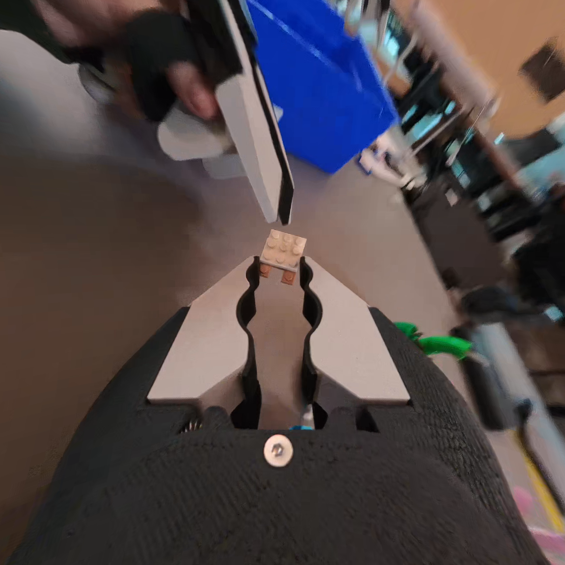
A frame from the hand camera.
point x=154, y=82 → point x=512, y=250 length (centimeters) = 398
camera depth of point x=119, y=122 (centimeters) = 20
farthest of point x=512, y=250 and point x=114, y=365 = point x=512, y=250
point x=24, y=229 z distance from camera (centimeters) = 14
